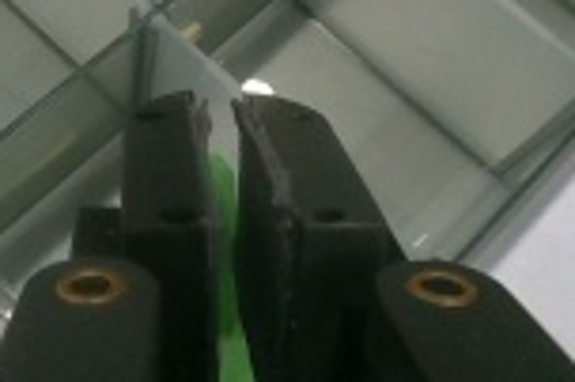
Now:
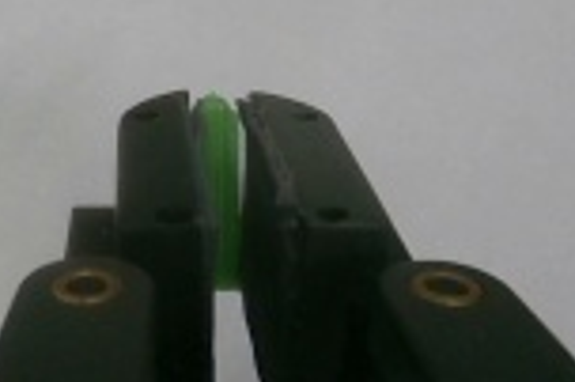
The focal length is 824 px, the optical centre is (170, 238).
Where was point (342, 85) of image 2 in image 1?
out of view
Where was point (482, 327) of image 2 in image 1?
on the gripper
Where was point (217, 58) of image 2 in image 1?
out of view
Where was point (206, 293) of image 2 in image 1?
on the gripper
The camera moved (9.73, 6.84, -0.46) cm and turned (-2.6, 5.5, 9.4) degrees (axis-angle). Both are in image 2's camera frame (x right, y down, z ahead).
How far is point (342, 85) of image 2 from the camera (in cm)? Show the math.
Same point in image 1: out of view, so can't triangulate
Estimated depth ≈ 17.8 cm
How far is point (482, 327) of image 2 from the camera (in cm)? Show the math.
Same point in image 1: it moves with the camera, so can't triangulate
Estimated depth ≈ 7.3 cm
